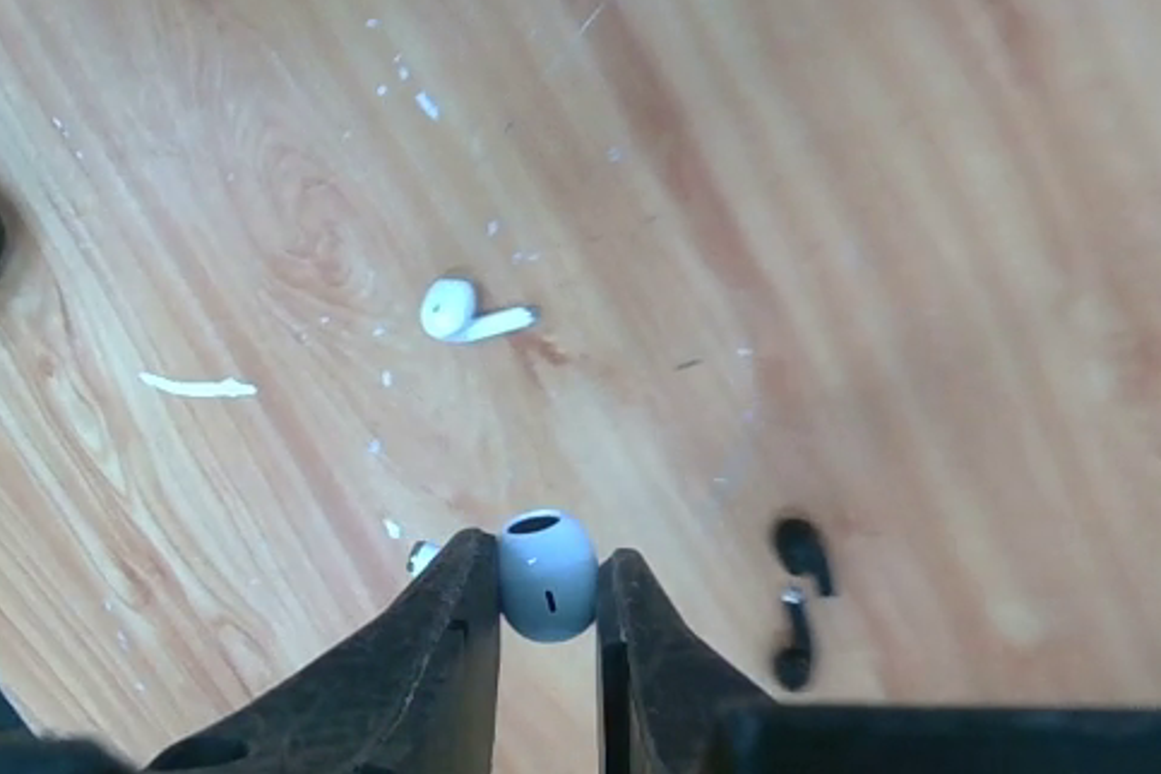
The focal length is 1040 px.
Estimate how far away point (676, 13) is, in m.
0.287
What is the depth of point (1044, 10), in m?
0.289
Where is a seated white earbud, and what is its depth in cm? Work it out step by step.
Pixel: (453, 323)
Edge pixels: (425, 301), (514, 331)
Span in pixels = √((514 − 425)² + (331 − 301)²) = 94 px
Real span ≈ 2.7 cm
Depth = focal length × real span ÷ span in pixels = 1040 × 2.7 ÷ 94 = 29.9 cm
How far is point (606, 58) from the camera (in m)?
0.289
